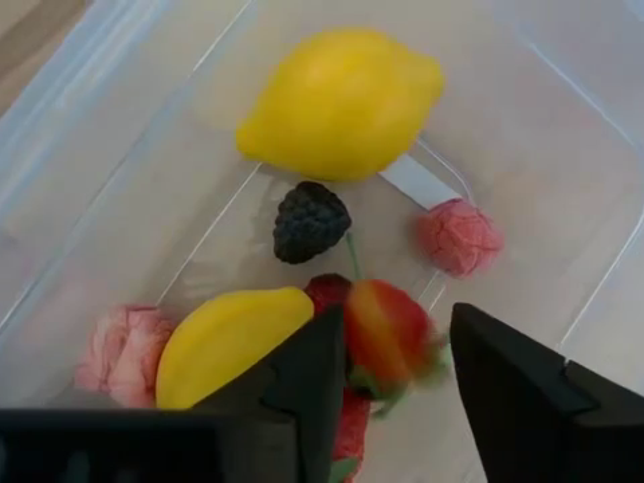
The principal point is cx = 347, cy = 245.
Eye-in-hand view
Estimate the dark berry's position minus the fingertip point, component-wise along the camera axes x right, y down, z forward, in metres.

(-0.021, -0.027, 0.028)

